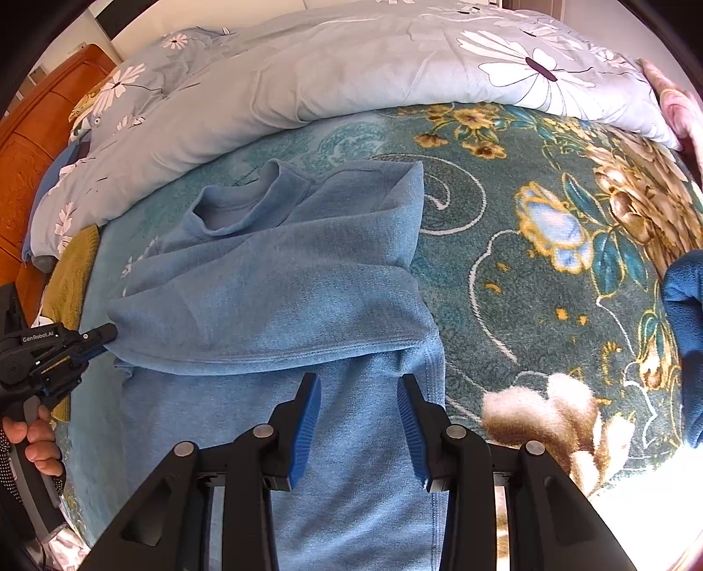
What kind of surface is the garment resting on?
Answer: A bed with a floral blanket
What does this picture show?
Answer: It shows black grippers at work around a partly folded blue garment on a bed with floral bedding.
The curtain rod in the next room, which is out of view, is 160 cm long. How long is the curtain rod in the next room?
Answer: The curtain rod is 160 cm long.
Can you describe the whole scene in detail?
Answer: A blue long garment with a high collar lies partly folded on a bed covered by a green-teal floral blanket, with a pale daisy-print quilt bunched up behind it. Two black gripper jaws with blue pads reach in from the bottom, and a hand holds another black gripper at the left. Part of an orange-brown wooden piece of furniture shows at the upper left.
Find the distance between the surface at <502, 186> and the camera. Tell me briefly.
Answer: Somewhere near 20.0 centimeters.
